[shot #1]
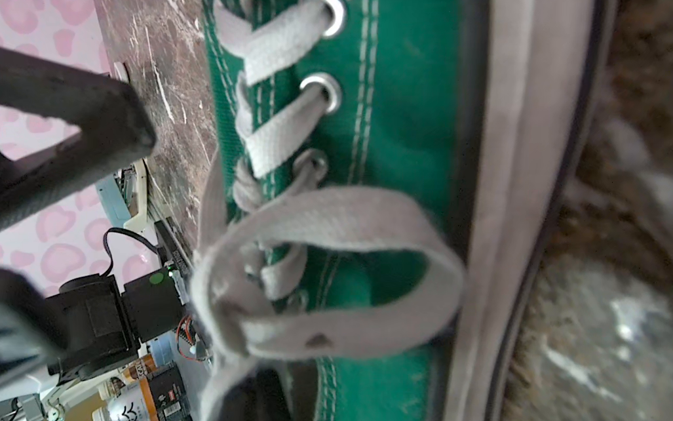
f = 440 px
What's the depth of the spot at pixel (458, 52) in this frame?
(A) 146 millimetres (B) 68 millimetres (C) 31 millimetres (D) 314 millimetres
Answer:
B
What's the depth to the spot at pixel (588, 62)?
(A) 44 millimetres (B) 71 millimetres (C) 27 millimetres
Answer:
B
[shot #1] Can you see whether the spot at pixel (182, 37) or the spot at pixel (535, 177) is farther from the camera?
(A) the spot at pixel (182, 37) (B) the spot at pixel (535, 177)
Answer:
A
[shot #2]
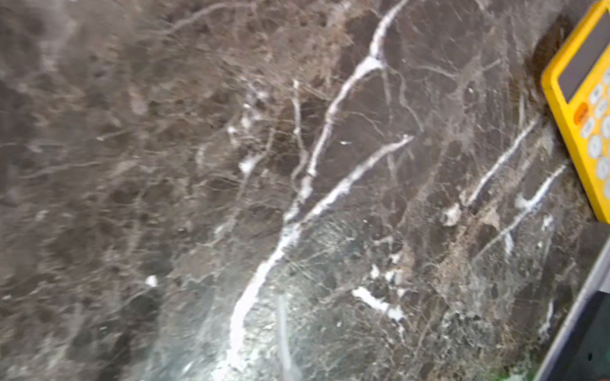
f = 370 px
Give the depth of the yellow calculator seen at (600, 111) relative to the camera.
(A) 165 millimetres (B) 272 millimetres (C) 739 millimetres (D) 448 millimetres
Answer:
B
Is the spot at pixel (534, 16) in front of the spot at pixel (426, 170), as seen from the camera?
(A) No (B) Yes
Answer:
A
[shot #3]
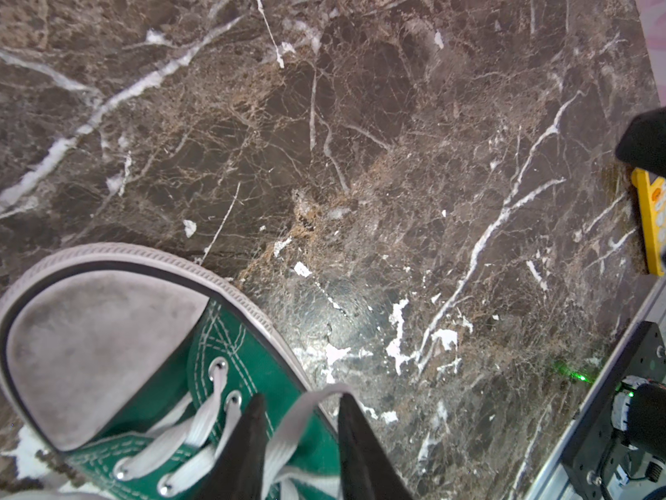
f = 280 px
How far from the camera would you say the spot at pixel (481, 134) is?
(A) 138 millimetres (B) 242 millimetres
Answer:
B
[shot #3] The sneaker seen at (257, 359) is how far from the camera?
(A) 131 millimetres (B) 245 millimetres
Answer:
A
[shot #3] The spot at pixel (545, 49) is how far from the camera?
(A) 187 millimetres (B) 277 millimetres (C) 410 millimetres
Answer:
B
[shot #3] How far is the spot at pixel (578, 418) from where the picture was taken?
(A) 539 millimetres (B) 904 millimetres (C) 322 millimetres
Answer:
C
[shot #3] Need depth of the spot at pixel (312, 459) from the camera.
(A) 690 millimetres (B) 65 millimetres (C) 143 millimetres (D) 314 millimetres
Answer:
C
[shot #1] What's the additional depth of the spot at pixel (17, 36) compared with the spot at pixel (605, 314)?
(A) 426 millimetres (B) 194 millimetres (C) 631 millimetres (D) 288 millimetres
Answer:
A
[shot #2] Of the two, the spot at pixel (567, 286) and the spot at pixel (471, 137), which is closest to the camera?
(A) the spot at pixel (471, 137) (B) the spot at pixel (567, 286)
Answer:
A
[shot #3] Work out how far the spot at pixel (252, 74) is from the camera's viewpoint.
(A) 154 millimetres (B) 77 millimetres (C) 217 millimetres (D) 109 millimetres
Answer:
A
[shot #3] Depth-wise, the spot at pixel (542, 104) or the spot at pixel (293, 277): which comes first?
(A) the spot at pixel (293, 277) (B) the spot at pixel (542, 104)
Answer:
A
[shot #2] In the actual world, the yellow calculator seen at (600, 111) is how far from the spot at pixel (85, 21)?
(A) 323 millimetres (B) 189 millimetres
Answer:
A
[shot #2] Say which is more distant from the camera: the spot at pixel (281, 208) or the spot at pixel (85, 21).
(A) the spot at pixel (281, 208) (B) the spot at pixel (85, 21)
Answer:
A
